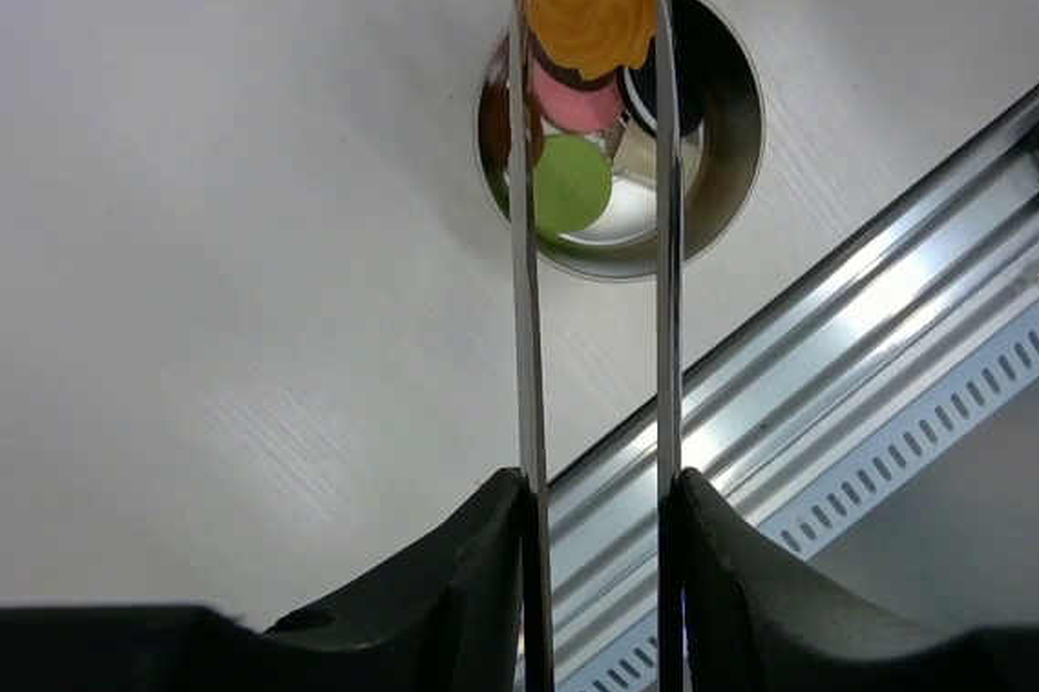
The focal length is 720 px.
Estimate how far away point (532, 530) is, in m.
0.138
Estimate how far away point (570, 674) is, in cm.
41.9
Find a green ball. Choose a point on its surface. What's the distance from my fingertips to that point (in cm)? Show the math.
Where the fingertips would meet: pixel (598, 484), depth ≈ 14.9 cm
Green ball: pixel (574, 176), depth ≈ 32.7 cm
Ahead = object depth - fingertip depth = 32.7 - 14.9 = 17.8 cm
Right of the fingertips ≈ -1.0 cm
Down from the fingertips ≈ -11.8 cm
Total distance = √(ahead² + right² + down²) = √(17.8² + (-1.0)² + (-11.8)²) = 21.4 cm
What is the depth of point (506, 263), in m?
0.348
